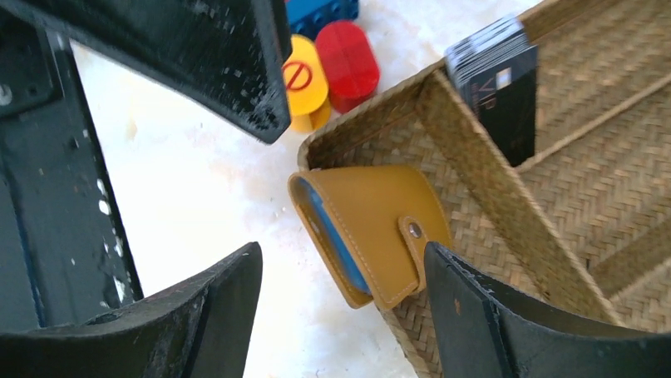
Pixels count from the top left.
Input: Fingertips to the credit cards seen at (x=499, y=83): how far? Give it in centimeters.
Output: 15cm
